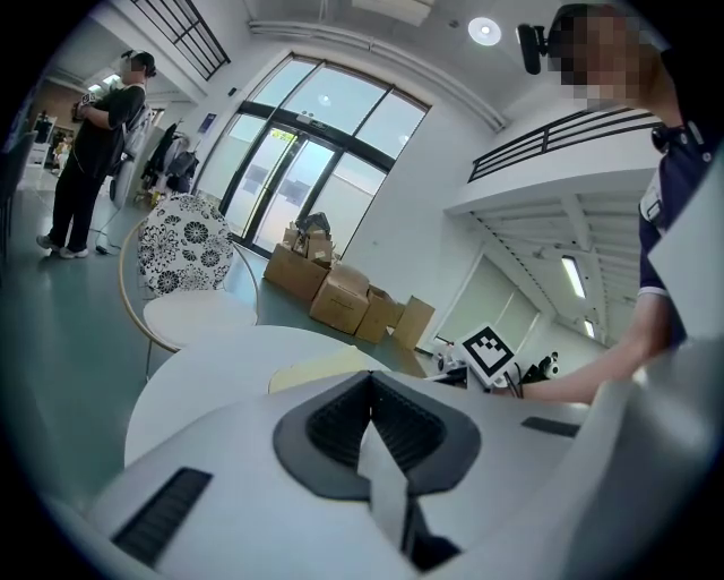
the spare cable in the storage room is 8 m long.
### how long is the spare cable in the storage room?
8 m

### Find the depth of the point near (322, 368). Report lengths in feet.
0.7 feet or so.

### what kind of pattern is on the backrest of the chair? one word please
floral

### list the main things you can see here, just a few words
two people, chair, table, cardboard boxes, glass doors, railings

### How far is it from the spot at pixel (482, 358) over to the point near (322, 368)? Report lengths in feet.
Best guess: 0.7 feet.

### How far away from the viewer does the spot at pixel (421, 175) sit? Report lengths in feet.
8.6 feet, roughly.

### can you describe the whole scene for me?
this is a fisheye view of a bright indoor space with white walls, a greenish floor and tall glass doors. a round white table and a patterned chair are nearby, with cardboard boxes piled by the doors. one person stands on the left in dark clothes, and another is close by on the right with their face blurred.

